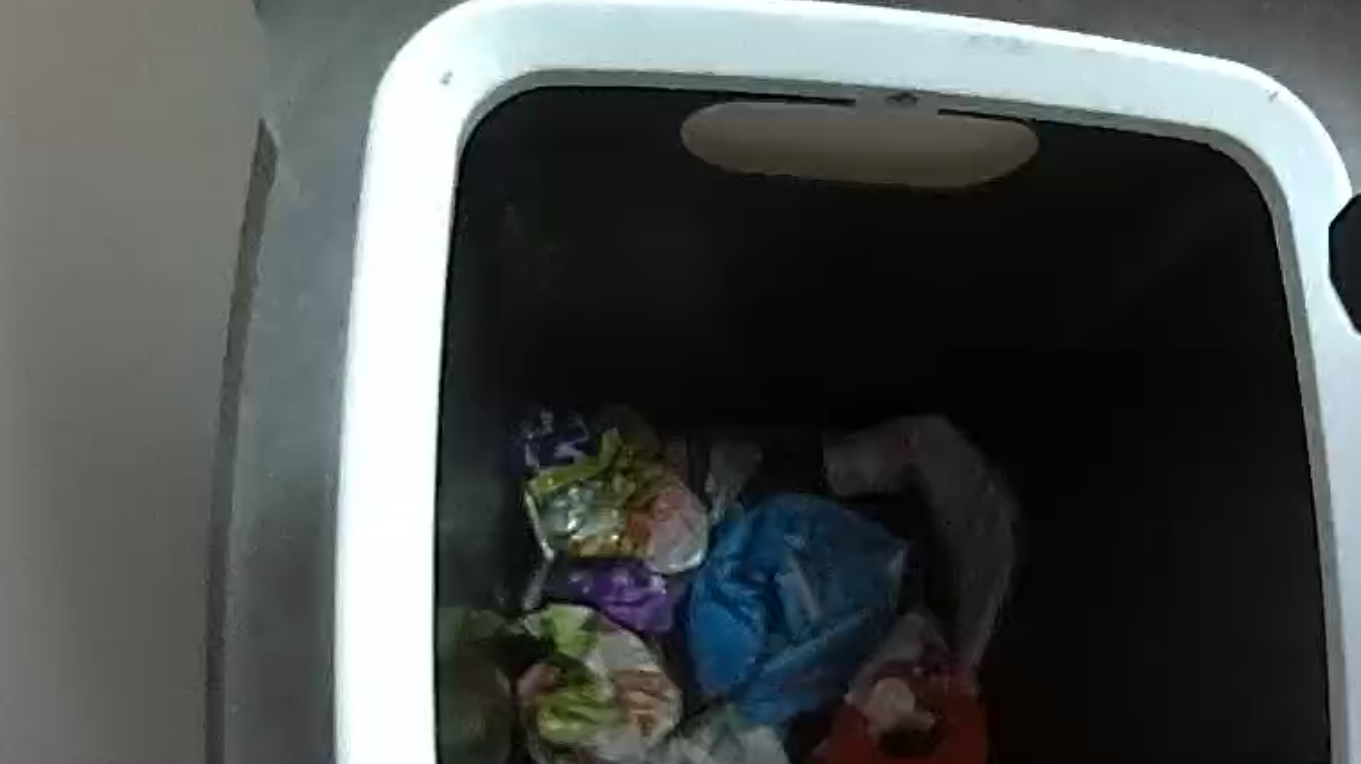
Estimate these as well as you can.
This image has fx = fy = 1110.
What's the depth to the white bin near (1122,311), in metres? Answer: The camera is 0.291 metres from the white bin near (1122,311).
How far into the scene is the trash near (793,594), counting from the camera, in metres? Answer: Its depth is about 0.398 metres.
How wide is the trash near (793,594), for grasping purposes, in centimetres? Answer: It's about 6.7 centimetres across.
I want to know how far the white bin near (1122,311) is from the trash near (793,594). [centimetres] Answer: It's about 16.4 centimetres.
